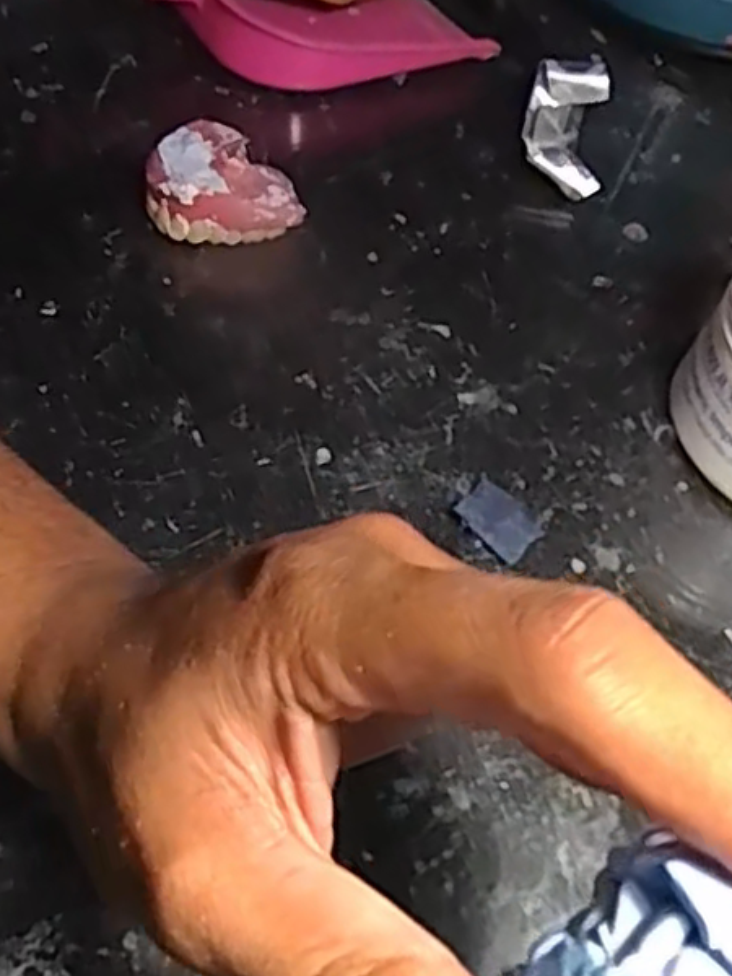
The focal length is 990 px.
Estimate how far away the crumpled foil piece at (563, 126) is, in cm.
43.9
